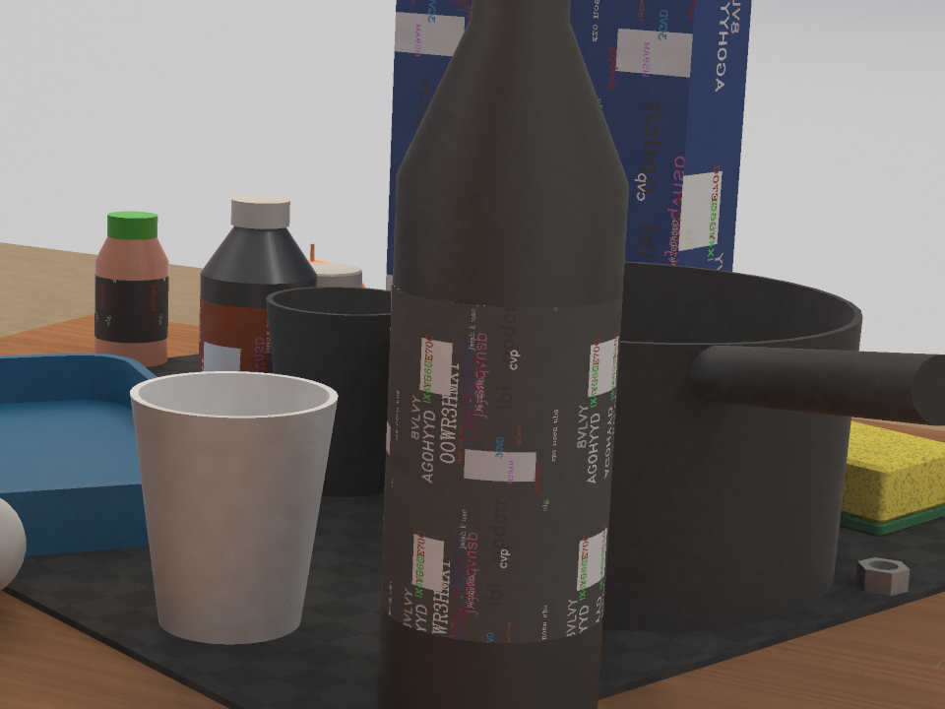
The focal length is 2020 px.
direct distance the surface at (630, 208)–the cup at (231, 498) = 15.2 inches
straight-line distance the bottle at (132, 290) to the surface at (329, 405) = 19.0 inches
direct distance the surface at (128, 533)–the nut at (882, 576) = 12.6 inches
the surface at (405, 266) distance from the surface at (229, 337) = 15.2 inches
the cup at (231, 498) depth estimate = 29.0 inches
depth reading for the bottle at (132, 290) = 47.5 inches
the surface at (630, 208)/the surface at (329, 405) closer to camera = the surface at (329, 405)
